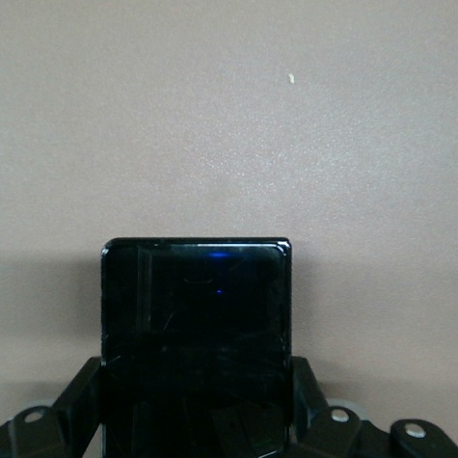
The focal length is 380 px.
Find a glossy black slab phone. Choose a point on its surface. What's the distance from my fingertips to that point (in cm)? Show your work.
Where the fingertips would meet: at (197, 372), depth: about 16.4 cm
Glossy black slab phone: at (197, 308), depth: about 13.2 cm
Ahead = object depth - fingertip depth = 13.2 - 16.4 = -3.2 cm
Right of the fingertips: about 0.2 cm
Down from the fingertips: about -3.5 cm
Total distance = sqrt(ahead^2 + right^2 + down^2) = sqrt((-3.2)^2 + 0.2^2 + (-3.5)^2) = 4.7 cm
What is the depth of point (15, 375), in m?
0.148
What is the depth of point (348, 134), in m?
0.145
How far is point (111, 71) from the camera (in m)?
0.145
